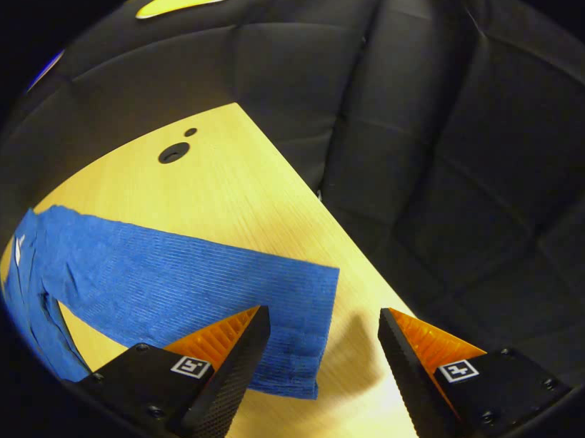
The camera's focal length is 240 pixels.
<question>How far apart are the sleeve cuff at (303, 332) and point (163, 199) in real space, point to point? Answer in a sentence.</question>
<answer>The estimated distance from point (163, 199) to the sleeve cuff at (303, 332) is 0.225 m.</answer>
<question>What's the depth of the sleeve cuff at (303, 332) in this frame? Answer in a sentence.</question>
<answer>In this image, the depth of the sleeve cuff at (303, 332) is roughly 0.147 m.</answer>
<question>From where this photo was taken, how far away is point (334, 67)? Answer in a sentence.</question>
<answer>The depth of point (334, 67) is 0.405 m.</answer>
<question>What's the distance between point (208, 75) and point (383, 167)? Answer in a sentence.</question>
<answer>distance from point (208, 75) to point (383, 167) is roughly 0.494 m</answer>
